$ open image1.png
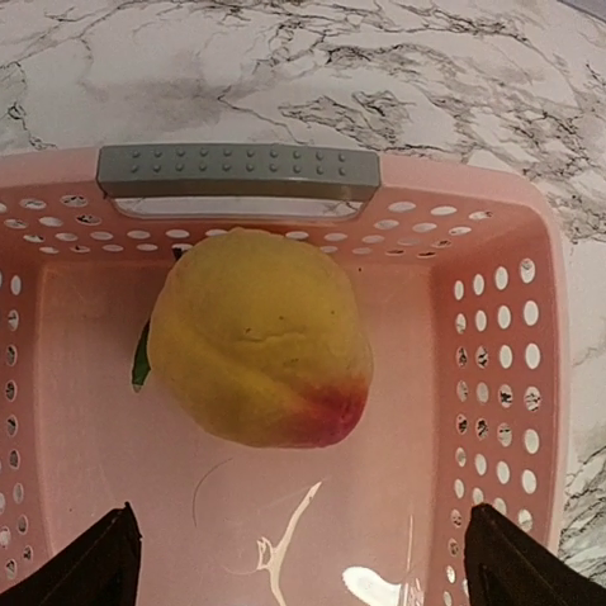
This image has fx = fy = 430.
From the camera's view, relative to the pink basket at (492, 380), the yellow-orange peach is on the left.
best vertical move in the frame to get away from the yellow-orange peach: down
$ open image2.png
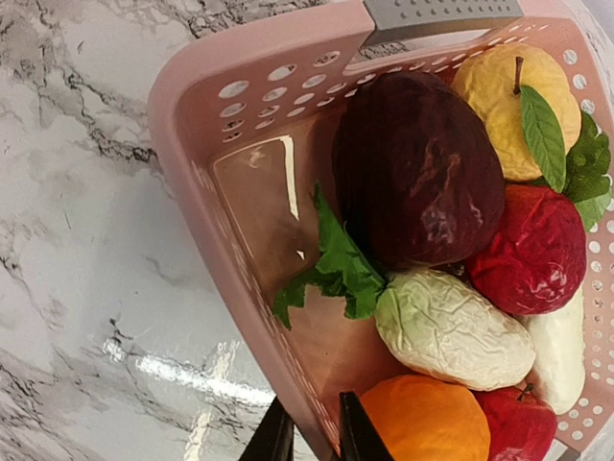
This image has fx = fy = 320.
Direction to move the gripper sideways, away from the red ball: left.
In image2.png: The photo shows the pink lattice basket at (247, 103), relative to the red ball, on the left.
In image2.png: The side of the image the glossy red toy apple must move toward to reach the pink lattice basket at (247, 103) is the left.
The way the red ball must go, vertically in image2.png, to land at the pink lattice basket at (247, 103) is up.
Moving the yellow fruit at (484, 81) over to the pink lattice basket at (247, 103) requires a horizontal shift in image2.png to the left.
